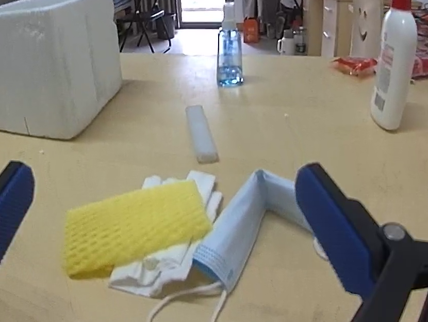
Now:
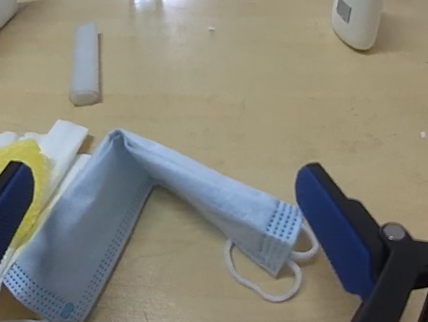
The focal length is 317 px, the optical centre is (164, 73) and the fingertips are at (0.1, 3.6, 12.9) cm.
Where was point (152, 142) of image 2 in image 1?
[280, 177]
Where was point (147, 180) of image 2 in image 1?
[264, 205]
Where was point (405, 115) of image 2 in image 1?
[421, 173]
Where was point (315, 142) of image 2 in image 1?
[360, 190]
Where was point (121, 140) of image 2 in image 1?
[261, 175]
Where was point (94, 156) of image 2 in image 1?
[247, 184]
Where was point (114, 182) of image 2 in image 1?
[255, 200]
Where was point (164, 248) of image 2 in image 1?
[278, 244]
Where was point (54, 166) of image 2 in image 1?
[202, 197]
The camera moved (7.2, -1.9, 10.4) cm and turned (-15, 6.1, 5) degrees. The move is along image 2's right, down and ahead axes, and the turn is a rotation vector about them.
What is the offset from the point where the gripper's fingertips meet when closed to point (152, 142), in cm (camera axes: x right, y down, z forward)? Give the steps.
Same point in image 1: (280, 177)
Lens distortion: too large to triangulate
Depth ≈ 13.6 cm
Right of the camera = (x - centre x) · depth / focal length = (152 - 164) · 13.6 / 317 = -0.5 cm
Down from the camera = (y - centre y) · depth / focal length = (142 - 73) · 13.6 / 317 = 3.0 cm
From the fingertips = (right, down, depth) - fingertips = (-0.5, 3.0, 13.6) - (0.1, 3.6, 12.9) = (-0.6, -0.6, 0.7) cm
Between the fingers? maybe
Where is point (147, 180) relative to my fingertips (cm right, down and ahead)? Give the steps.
Same point in image 1: (264, 205)
Lens distortion: too large to triangulate
Depth ≈ 15.8 cm
Right of the camera ≈ -0.9 cm
Down from the camera ≈ 5.5 cm
From the fingertips = (right, down, depth) - fingertips = (-0.9, 5.5, 15.8) - (0.1, 3.6, 12.9) = (-1.0, 1.9, 2.9) cm
Between the fingers? no
